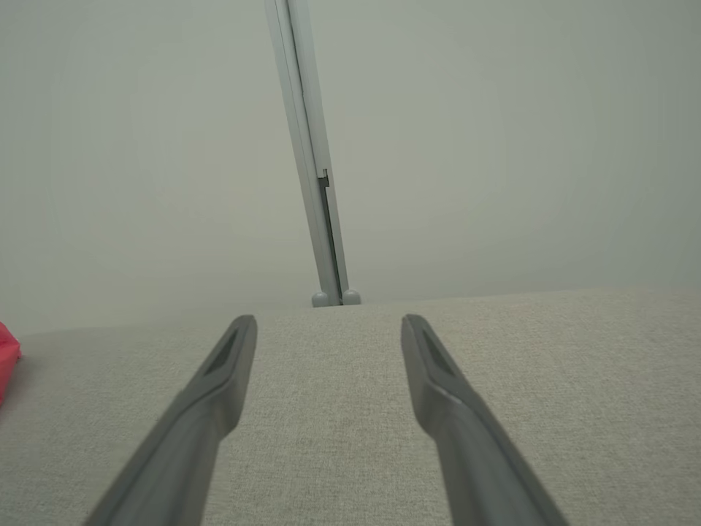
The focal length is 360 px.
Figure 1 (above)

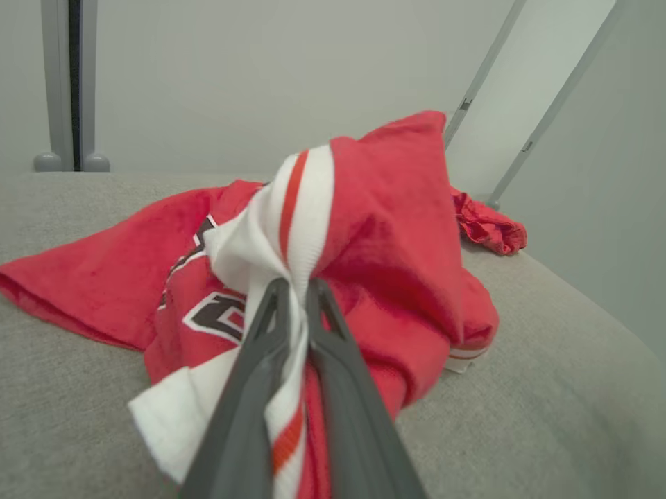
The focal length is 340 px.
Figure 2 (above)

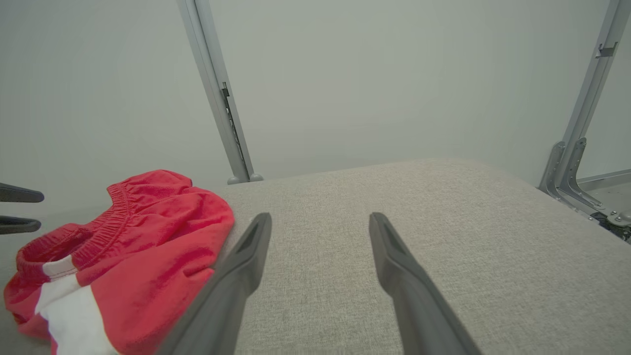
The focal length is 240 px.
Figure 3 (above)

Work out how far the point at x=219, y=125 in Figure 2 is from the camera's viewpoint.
66.6 centimetres.

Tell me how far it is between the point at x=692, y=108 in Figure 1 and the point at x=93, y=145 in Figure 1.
109.3 centimetres.

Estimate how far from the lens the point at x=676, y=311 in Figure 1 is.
36.2 centimetres.

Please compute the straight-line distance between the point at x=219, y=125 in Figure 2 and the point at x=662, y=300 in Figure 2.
100.2 centimetres.

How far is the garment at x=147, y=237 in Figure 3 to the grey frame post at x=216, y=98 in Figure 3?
52.6 centimetres.

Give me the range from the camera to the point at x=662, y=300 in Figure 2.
74.7 centimetres.

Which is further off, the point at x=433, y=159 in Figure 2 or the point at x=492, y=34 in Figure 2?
The point at x=492, y=34 in Figure 2.

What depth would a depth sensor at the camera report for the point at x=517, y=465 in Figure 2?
20.3 centimetres.

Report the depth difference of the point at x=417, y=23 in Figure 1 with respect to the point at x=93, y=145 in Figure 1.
-11.3 centimetres.

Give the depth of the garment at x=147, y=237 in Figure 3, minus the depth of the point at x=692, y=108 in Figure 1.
-39.3 centimetres.

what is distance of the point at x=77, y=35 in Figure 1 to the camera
66.1 centimetres.

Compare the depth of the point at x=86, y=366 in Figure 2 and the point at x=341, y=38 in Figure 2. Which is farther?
The point at x=341, y=38 in Figure 2.

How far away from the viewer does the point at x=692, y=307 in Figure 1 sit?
36.5 centimetres.

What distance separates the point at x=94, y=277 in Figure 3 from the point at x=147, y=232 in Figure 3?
5.2 centimetres.

